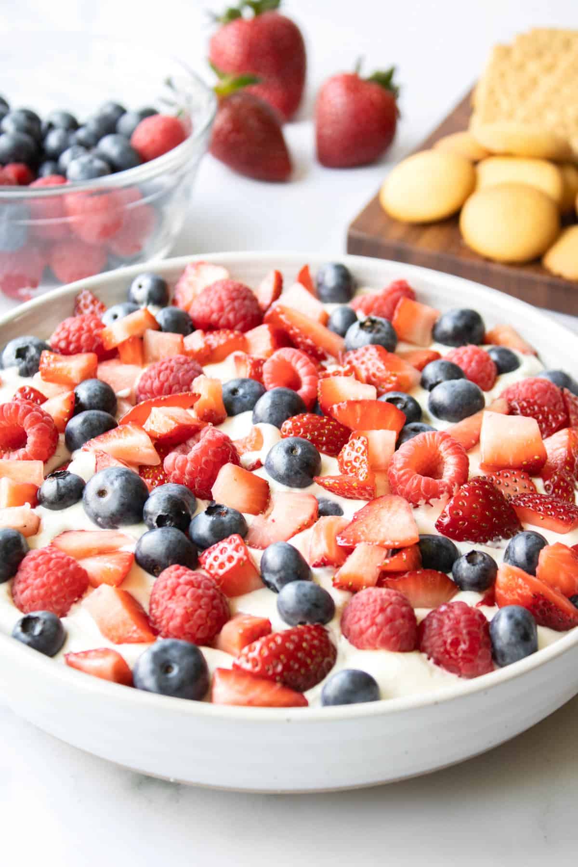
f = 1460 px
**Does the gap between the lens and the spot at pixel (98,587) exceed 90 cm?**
no

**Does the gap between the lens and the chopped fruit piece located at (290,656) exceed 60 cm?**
no

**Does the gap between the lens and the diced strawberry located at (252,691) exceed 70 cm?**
no

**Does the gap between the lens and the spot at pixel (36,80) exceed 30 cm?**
yes

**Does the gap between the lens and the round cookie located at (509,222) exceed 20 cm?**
yes

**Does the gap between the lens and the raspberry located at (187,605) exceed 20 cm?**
yes

